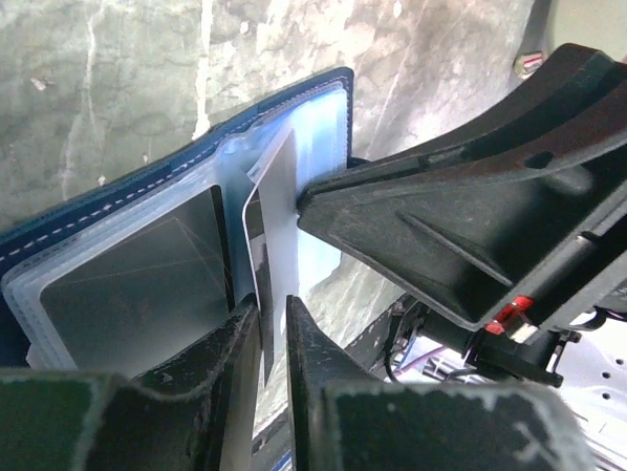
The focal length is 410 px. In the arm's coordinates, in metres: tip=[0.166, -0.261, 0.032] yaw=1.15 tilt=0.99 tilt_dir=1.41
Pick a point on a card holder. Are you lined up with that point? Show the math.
Card holder: at (64, 293)
Where the gripper would land if lowered straight down: (235, 277)
Error right in the image ≈ -0.063 m
Error up in the image ≈ 0.044 m, ignoring height (the point only appears below the landing spot because of the viewpoint)
Image right, in the arm's axes = (cos(yaw), sin(yaw)) = (cos(1.15), sin(1.15)) = (0.408, 0.913)
Image up, in the arm's axes = (-sin(yaw), cos(yaw)) = (-0.913, 0.408)
Move = error right × image right + error up × image up = -0.063 × (0.408, 0.913) + 0.044 × (-0.913, 0.408) = (-0.066, -0.040) m
Target = tip + move = (0.166, -0.261) + (-0.066, -0.040) = (0.100, -0.301) m
Distance to move = √((-0.066)² + (-0.040)²) = 0.077 m
Lined up (within 0.02 m)? 0.077 ≥ 0.02, so no
